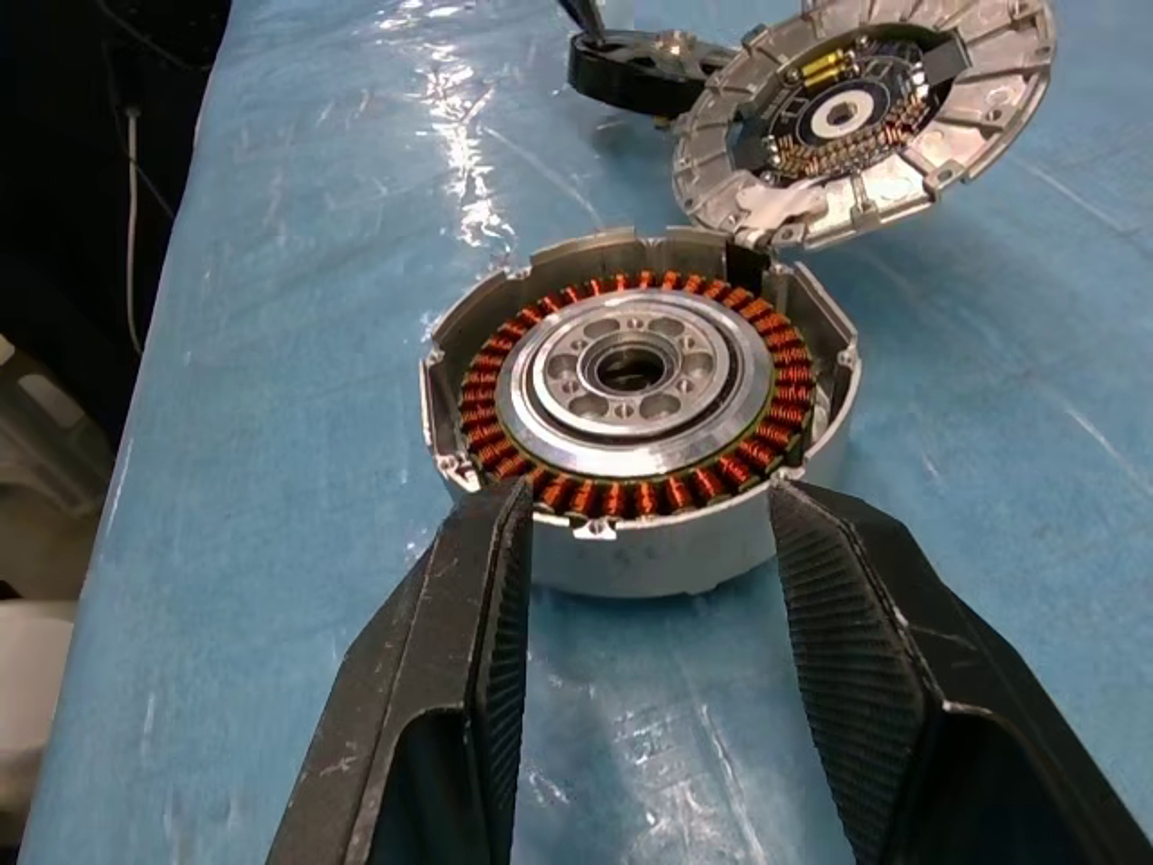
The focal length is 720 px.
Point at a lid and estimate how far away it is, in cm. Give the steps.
Pixel: (851, 109)
Endpoints: (676, 124), (1025, 124)
Apparent size = 1025 - 676 = 349 px
Physical size: about 9.0 cm
Distance = focal length * physical size / apparent size = 720 * 9.0 / 349 = 18.6 cm
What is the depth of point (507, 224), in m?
0.26
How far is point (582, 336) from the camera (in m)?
0.17
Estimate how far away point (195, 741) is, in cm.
14.7
